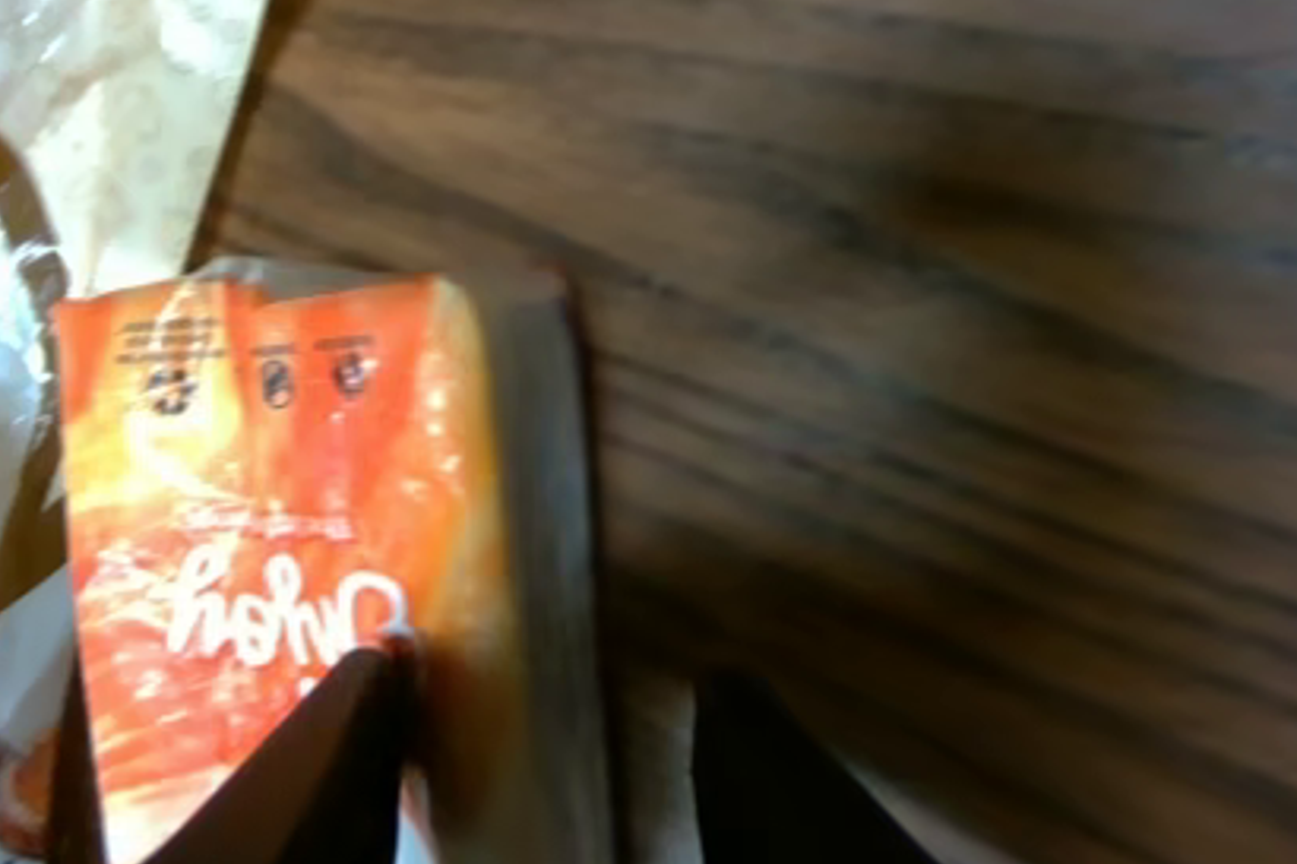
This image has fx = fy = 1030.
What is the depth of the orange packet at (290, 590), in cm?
10.3
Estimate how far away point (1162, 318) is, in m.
0.087
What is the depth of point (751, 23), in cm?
10.0
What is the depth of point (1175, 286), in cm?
8.7
